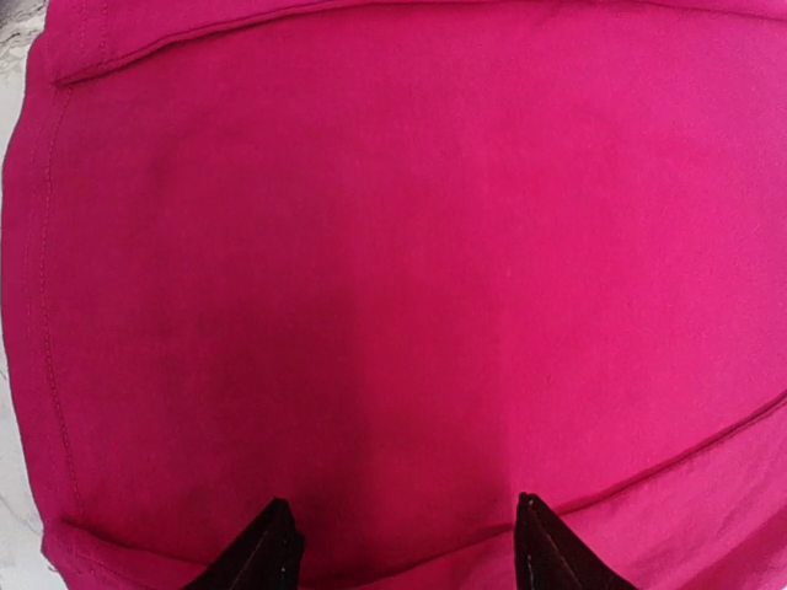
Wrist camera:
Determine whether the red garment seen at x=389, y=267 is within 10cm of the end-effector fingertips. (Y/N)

Y

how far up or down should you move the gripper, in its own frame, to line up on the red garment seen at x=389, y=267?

up: 5.3cm

